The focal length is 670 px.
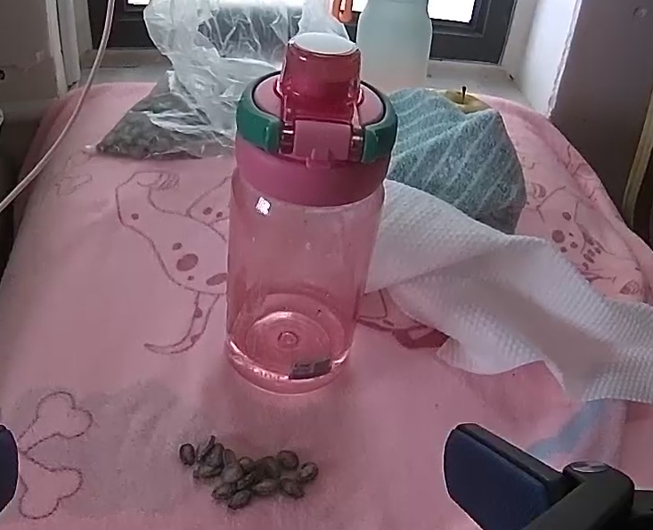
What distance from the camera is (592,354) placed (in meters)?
0.349

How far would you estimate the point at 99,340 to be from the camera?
365 millimetres

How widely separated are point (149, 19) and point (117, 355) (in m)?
0.232

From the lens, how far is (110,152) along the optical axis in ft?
1.678

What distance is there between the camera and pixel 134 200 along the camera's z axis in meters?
0.467

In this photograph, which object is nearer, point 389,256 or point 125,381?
point 125,381

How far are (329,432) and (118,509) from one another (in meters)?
0.115

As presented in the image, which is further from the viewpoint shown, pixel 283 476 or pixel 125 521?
pixel 283 476

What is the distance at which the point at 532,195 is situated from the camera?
538 millimetres

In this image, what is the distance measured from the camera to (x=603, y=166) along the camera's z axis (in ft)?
2.294

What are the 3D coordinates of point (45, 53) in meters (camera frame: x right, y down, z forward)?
(-0.258, -0.200, 0.557)

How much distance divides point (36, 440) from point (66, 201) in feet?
0.699

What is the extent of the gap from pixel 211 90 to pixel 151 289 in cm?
16.1

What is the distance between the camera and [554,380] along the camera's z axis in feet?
1.222

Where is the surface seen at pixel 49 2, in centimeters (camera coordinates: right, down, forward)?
(-24.7, -24.3, 53.4)

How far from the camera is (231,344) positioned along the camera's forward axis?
1.160ft

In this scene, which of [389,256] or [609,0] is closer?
[389,256]

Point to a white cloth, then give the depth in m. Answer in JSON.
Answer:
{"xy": [517, 305], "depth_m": 0.369}

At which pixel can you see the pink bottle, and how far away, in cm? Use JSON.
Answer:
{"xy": [303, 216], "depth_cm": 30.1}
